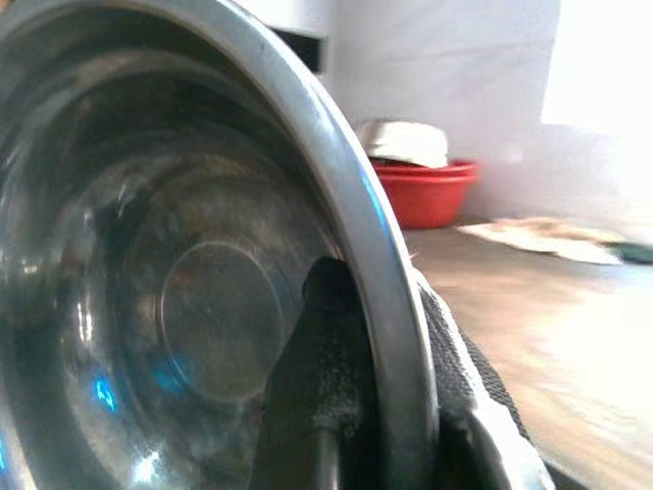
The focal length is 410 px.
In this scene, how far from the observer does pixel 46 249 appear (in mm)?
131

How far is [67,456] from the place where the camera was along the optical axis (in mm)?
132

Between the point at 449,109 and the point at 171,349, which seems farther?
the point at 449,109

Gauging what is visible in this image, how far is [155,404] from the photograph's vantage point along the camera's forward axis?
0.444 feet

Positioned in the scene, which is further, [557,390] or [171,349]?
[557,390]

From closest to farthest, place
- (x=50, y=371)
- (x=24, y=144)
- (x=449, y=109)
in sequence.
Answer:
1. (x=24, y=144)
2. (x=50, y=371)
3. (x=449, y=109)

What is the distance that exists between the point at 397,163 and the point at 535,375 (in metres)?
0.475

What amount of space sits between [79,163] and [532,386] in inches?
11.23

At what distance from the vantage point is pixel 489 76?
830 millimetres

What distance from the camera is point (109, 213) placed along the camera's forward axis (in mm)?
133

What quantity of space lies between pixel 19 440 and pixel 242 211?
10.1 cm

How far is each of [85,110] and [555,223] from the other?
0.786 metres

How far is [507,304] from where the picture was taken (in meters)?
0.410

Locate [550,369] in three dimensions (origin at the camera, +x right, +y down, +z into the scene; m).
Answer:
(0.159, 0.093, 0.296)

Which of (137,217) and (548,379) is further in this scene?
(548,379)

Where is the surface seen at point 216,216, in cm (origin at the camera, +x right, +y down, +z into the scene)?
(-3.4, -0.7, 12.6)

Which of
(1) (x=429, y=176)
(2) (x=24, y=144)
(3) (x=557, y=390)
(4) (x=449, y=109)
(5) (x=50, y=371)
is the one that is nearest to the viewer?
(2) (x=24, y=144)

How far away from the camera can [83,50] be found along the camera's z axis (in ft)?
0.307

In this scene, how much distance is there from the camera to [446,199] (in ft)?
2.373

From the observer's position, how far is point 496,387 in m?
0.063

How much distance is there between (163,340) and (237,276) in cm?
3.7

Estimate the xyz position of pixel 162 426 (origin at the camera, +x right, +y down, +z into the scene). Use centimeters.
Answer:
(-5.4, 6.0, 13.3)
